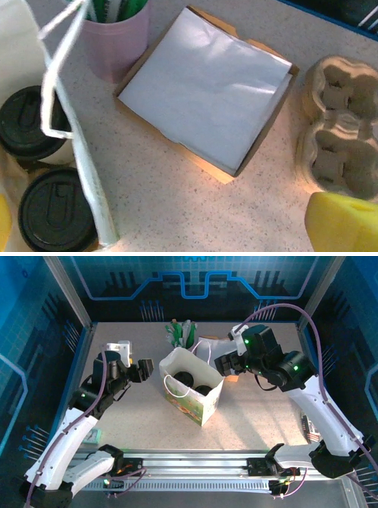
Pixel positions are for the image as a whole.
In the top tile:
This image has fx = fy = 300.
Distance from the claw tips to the white handle at (49, 82) is estimated at 3.0 inches.
The remaining forward travel before the fingers are even with the pulp cup carrier at (341, 123) is 11.2 inches.
The left/right displacement of the pulp cup carrier at (341, 123) relative to the tool tip is 10.2 inches to the right.
